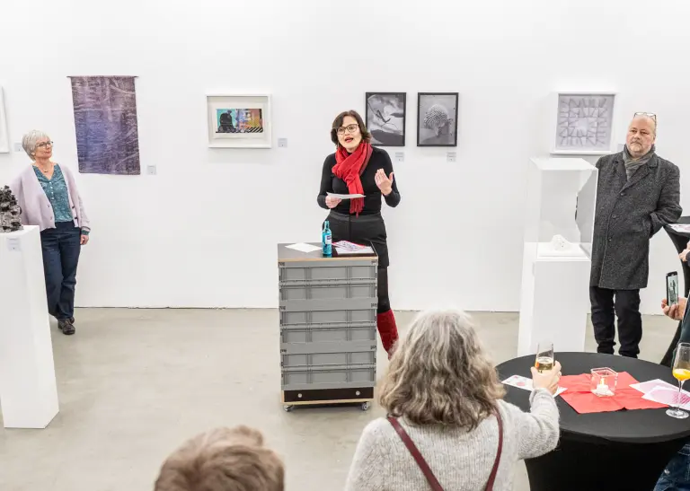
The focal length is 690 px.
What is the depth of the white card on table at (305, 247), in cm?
468.0
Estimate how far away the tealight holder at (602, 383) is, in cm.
320.1
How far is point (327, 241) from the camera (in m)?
4.52
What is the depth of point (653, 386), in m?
3.21
